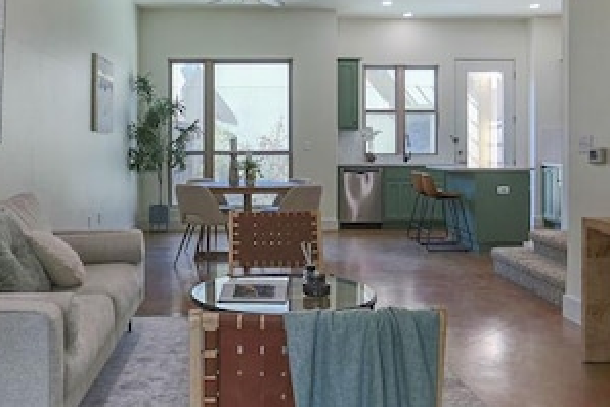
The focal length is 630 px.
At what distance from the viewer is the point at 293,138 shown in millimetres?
8476

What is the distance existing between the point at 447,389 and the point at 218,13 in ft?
20.9

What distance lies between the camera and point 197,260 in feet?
20.3

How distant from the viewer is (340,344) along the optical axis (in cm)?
145

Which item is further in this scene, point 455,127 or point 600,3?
point 455,127

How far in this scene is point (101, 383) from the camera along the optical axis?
308cm

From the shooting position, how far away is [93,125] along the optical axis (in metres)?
5.88

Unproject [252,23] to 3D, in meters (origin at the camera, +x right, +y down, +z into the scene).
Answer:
(-0.72, -2.43, 8.30)

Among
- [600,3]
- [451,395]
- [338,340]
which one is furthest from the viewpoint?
[600,3]

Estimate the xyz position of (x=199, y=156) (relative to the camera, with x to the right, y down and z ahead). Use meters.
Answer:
(-1.46, -0.66, 8.54)

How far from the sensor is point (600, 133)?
158 inches

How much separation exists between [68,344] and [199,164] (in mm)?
6451

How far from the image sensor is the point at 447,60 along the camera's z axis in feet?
30.6

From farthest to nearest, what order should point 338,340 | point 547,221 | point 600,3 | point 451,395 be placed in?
point 547,221 > point 600,3 > point 451,395 > point 338,340

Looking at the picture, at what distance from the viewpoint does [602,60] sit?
3.95 m

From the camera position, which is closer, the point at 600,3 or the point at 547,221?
the point at 600,3

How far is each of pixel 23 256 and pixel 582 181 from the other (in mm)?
3379

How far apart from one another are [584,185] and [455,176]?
331cm

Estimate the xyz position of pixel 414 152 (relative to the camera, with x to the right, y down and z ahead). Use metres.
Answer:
(1.58, -0.77, 9.42)

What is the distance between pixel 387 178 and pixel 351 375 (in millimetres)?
7530

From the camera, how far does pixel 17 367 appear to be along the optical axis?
6.35ft

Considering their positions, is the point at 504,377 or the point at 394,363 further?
the point at 504,377

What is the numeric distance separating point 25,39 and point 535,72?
7.40 meters
